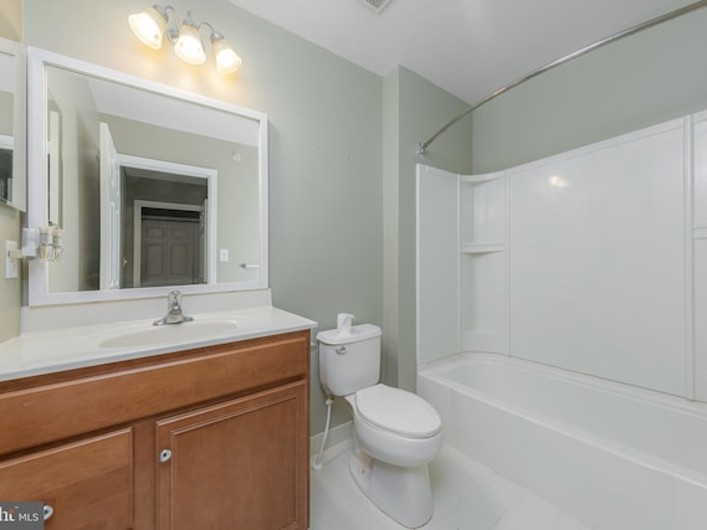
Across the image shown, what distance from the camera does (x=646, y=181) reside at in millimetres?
1510

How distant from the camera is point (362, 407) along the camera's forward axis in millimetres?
1349

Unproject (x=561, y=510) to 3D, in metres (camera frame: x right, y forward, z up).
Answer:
(0.94, 1.27, -1.11)

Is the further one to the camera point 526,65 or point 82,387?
point 526,65

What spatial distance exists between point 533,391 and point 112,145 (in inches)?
106

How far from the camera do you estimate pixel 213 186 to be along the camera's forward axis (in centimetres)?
140

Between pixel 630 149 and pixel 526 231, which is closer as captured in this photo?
pixel 630 149

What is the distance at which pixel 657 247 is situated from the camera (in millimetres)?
1474

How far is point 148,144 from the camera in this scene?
127cm

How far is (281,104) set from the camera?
1.56 metres

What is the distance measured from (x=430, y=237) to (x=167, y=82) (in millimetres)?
1684

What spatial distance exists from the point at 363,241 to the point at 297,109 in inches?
33.9

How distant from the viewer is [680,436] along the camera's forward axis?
1.36 meters

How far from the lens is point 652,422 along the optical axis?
4.73 feet

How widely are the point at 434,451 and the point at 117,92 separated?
2012 millimetres

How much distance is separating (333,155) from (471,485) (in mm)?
1959

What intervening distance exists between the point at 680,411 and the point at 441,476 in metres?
1.21

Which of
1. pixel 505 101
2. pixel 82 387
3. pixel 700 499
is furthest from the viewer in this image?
pixel 505 101

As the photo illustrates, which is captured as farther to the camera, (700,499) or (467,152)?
(467,152)

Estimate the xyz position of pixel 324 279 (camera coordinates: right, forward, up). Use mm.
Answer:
(-170, 1712, -90)

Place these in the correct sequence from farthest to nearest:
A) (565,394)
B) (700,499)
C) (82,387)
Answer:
(565,394), (700,499), (82,387)

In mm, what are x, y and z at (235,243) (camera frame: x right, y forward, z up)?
(-595, 1437, 107)

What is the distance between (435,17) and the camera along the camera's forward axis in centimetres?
152
